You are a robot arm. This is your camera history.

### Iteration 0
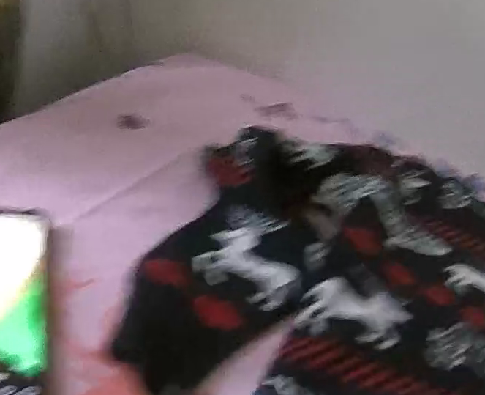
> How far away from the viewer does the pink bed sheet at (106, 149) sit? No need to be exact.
42 cm

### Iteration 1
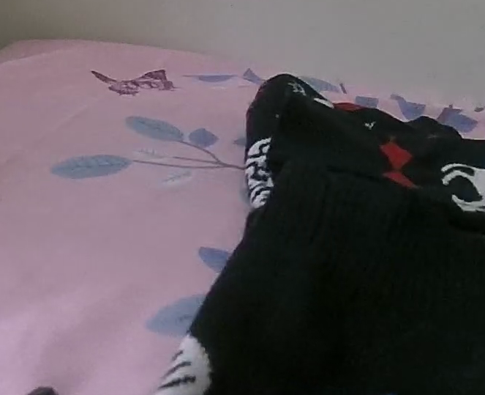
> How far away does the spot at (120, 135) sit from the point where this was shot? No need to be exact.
32 cm
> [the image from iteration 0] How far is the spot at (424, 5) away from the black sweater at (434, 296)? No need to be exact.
38 cm
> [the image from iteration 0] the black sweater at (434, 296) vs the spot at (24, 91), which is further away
the spot at (24, 91)

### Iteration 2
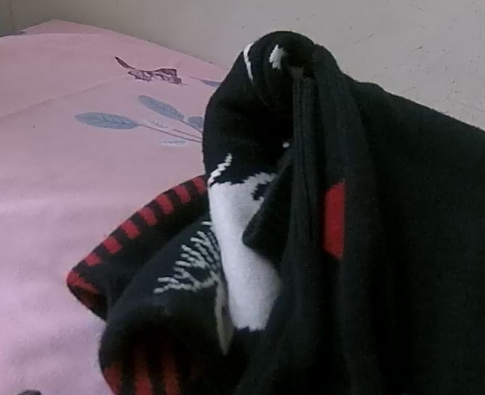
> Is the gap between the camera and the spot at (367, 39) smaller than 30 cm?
no
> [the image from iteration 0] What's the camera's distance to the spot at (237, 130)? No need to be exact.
53 cm
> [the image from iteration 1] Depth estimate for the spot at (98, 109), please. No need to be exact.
35 cm

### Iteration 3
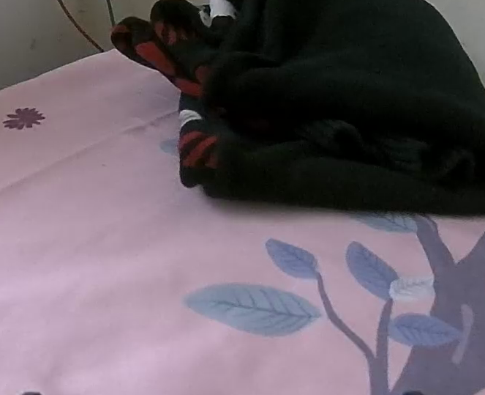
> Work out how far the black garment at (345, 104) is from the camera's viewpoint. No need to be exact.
24 cm
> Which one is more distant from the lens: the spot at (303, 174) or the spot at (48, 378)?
the spot at (303, 174)
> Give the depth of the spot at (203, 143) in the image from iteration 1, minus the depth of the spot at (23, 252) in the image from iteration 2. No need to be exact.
11 cm
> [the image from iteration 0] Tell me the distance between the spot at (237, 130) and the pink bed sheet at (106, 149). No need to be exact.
15 cm
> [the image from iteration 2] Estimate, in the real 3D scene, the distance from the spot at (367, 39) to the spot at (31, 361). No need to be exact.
45 cm
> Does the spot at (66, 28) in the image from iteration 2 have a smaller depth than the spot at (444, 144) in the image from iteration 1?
no
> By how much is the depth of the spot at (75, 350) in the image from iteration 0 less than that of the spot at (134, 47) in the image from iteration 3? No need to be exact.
5 cm
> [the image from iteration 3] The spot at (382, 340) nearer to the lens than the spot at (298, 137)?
yes
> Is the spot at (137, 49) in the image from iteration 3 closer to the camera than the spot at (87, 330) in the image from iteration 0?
no
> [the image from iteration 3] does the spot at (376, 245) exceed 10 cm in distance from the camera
yes
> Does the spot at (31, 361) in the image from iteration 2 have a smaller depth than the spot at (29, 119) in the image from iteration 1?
yes
